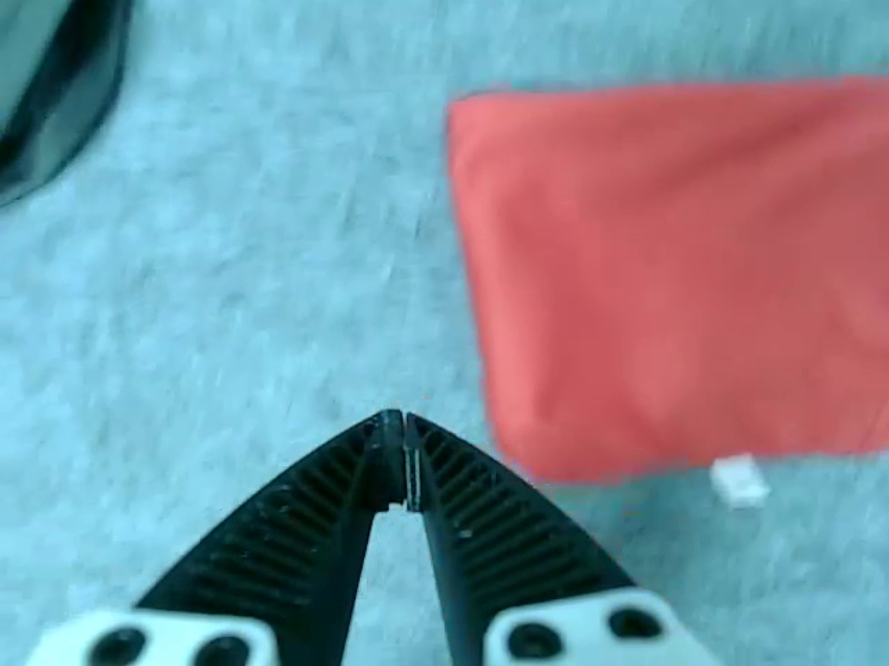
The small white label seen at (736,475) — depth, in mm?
Around 263mm
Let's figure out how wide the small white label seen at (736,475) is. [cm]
Around 1.9cm
